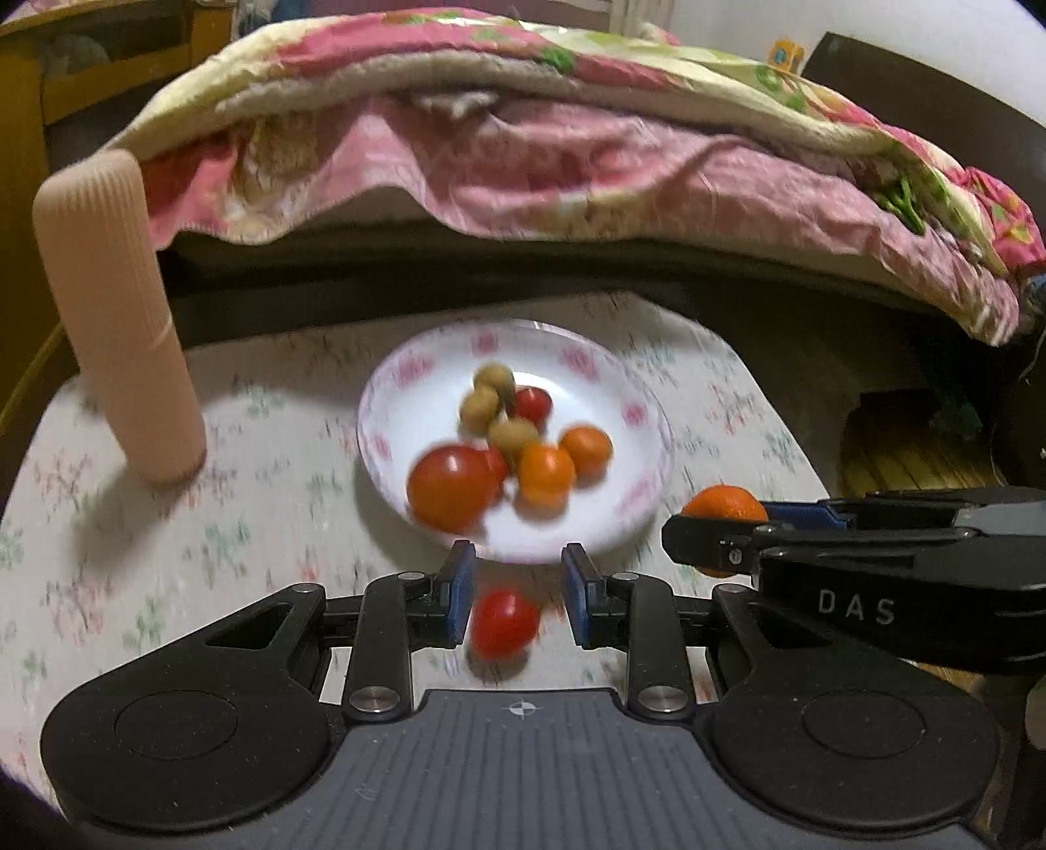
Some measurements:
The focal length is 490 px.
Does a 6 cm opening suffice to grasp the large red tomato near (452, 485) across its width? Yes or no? Yes.
